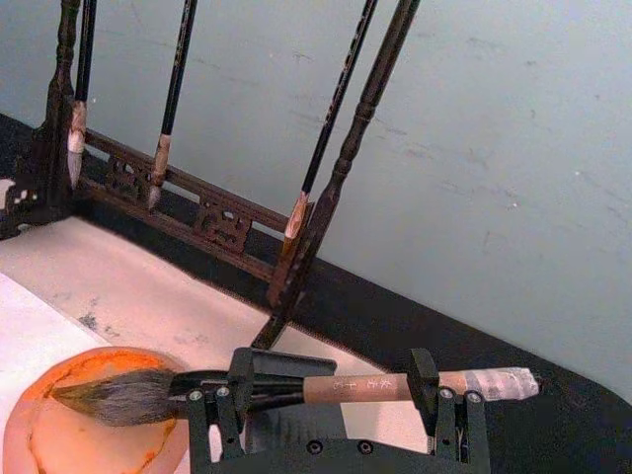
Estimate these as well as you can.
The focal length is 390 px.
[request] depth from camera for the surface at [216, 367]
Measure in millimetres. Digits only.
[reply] 292
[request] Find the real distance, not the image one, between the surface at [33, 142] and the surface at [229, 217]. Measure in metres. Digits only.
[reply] 0.185
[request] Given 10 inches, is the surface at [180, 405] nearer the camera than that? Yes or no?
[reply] Yes
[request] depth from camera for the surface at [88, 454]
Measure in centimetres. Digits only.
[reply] 19.6
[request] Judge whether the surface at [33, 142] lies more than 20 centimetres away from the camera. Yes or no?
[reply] Yes
